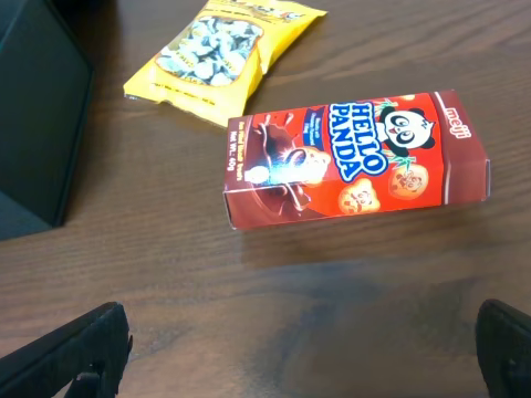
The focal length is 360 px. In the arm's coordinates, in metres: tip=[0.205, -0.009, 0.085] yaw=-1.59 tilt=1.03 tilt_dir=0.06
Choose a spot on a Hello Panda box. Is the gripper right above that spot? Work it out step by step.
Hello Panda box: pixel (377, 155)
Going straight down, the gripper lands at: (321, 379)
Offset right in the image: about 0.035 m
Offset up in the image: about 0.102 m
Image right, in the arm's axes = (cos(yaw), sin(yaw)) = (cos(-1.59), sin(-1.59)) = (-0.019, -1.000)
Image up, in the arm's axes = (-sin(yaw), cos(yaw)) = (1.000, -0.019)
Move = offset right * image right + offset up * image up = 0.035 * (-0.019, -1.000) + 0.102 * (1.000, -0.019) = (0.101, -0.037) m
Goal = tip + move = (0.205, -0.009) + (0.101, -0.037) = (0.306, -0.046) m
Length of the move = sqrt(0.101^2 + (-0.037)^2) = 0.108 m
Lined up (within 0.02 m)? 0.108 >= 0.02, so no
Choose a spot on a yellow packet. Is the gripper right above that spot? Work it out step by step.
Yellow packet: pixel (202, 75)
Going straight down, the gripper lands at: (321, 379)
Offset right in the image: about -0.085 m
Offset up in the image: about 0.209 m
Image right, in the arm's axes = (cos(yaw), sin(yaw)) = (cos(-1.59), sin(-1.59)) = (-0.019, -1.000)
Image up, in the arm's axes = (-sin(yaw), cos(yaw)) = (1.000, -0.019)
Move = offset right * image right + offset up * image up = -0.085 * (-0.019, -1.000) + 0.209 * (1.000, -0.019) = (0.211, 0.081) m
Goal = tip + move = (0.205, -0.009) + (0.211, 0.081) = (0.416, 0.072) m
Length of the move = sqrt(0.211^2 + 0.081^2) = 0.226 m
Lined up (within 0.02 m)? 0.226 >= 0.02, so no
